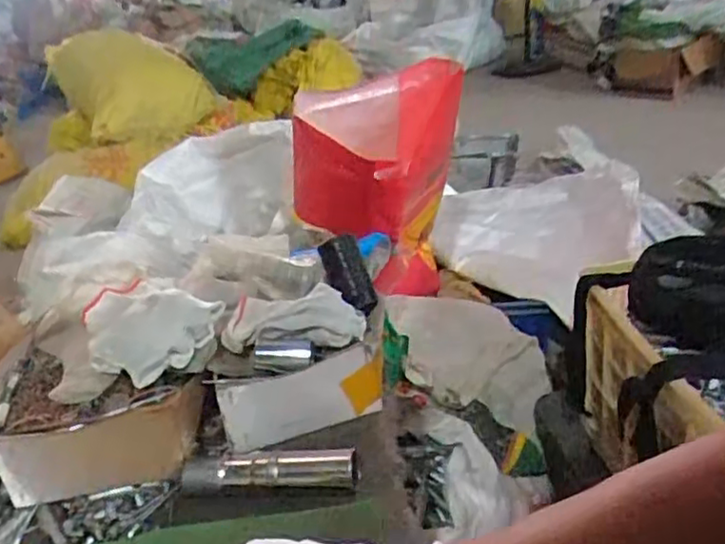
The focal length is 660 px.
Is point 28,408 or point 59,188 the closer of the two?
point 28,408

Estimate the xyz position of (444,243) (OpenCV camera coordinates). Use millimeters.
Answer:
(175, -60, 1398)

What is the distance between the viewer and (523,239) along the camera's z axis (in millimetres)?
1383

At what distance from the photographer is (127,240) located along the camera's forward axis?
0.960m

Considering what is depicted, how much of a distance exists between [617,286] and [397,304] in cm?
37.0

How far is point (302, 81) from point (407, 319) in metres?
1.517

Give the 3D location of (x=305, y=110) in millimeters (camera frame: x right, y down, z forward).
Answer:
(-86, -245, 997)

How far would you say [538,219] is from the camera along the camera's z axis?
139.6 cm

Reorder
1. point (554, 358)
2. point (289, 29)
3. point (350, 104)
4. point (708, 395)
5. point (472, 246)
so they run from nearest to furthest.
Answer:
point (708, 395) → point (350, 104) → point (554, 358) → point (472, 246) → point (289, 29)

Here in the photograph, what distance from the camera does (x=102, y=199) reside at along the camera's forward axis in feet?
5.120

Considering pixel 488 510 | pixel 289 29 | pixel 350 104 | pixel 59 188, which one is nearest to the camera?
pixel 488 510

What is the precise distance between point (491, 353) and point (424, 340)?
0.131m

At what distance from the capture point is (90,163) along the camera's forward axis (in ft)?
6.697

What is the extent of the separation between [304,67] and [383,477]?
205.8 cm

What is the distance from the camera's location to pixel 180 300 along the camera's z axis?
0.495 metres

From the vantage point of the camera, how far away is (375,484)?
17.55 inches

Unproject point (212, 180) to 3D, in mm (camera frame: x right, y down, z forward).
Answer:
(-278, -170, 1218)

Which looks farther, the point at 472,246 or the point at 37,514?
the point at 472,246

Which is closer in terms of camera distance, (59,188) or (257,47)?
(59,188)

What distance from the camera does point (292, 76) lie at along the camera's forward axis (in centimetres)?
233.4

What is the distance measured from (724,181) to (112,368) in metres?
1.466

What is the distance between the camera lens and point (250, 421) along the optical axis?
1.594ft

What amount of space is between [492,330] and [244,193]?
20.57 inches
